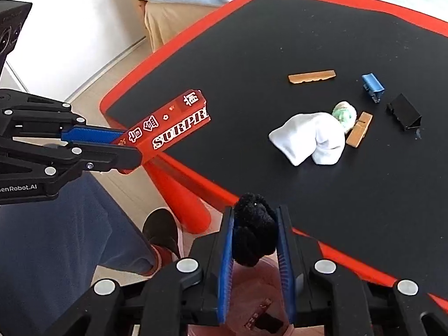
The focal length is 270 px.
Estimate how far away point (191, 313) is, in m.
0.064
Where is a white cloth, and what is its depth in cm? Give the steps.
Position in the image: (303, 136)
Endpoints: (270, 140), (344, 137)
Span in the image = sqrt((344 - 270)^2 + (140 - 137)^2) = 74 px
True span: about 6.8 cm
Distance from the camera = focal length * true span / span in the image = 270 * 6.8 / 74 = 24.8 cm
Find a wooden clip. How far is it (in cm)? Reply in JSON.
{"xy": [315, 76], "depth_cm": 32.8}
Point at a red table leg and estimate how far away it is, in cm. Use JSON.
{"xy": [186, 205], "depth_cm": 61.5}
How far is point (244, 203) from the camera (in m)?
0.115
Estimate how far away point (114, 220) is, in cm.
37.3
